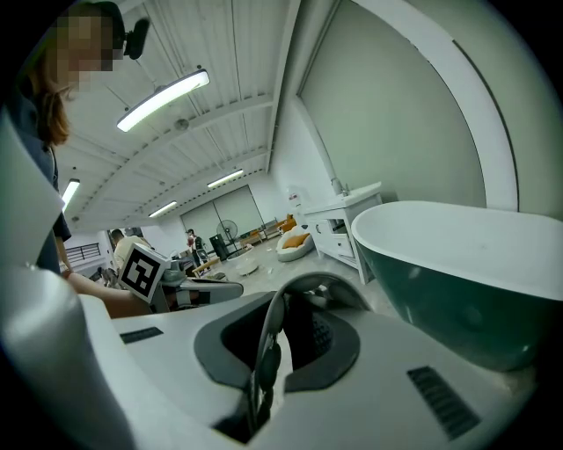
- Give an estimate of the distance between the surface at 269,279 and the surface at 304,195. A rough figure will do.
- That's roughly 180 cm.
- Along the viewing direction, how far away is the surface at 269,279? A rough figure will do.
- The camera is 201 cm from the surface at 269,279.
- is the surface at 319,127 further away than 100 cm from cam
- Yes.
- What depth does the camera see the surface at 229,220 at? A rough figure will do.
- Roughly 496 cm from the viewpoint.
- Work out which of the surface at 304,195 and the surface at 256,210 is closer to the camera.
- The surface at 304,195 is nearer.
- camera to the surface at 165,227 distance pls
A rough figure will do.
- Depth: 450 cm.
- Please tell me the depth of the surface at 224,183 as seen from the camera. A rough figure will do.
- I'd say 493 cm.
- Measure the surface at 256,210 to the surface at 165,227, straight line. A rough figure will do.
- Looks like 395 cm.
